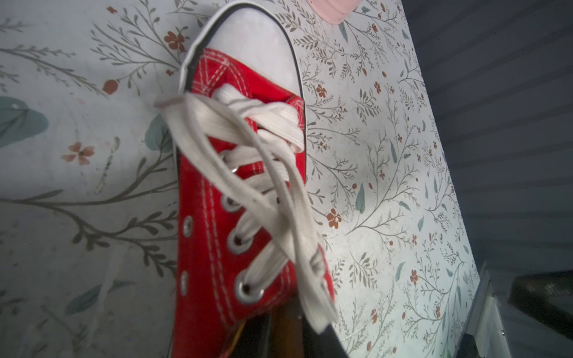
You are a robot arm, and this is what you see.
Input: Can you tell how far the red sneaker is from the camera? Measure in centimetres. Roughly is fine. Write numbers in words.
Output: Eight centimetres.
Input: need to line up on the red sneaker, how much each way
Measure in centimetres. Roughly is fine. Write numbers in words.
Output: Left two centimetres and up six centimetres.
